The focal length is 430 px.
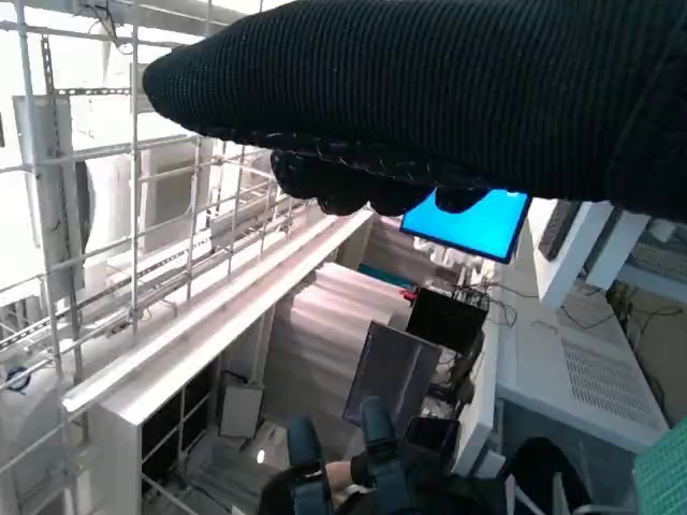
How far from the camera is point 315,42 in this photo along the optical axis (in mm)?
66

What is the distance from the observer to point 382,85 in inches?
2.49

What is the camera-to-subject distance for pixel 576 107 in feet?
0.176

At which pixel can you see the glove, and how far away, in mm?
(451,98), 60 mm

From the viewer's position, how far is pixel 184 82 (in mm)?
77

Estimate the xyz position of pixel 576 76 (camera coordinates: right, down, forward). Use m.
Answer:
(0.029, -0.022, 0.053)

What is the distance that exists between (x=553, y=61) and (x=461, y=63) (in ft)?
0.038

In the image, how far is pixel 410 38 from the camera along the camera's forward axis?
6.1 cm

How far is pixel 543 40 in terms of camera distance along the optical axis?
0.054 meters

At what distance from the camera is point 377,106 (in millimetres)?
65

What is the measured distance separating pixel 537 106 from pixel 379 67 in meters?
0.022

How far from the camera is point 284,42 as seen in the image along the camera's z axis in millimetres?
68

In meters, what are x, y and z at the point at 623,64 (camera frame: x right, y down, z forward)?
(0.033, -0.022, 0.050)

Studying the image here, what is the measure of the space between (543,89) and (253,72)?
4.4cm
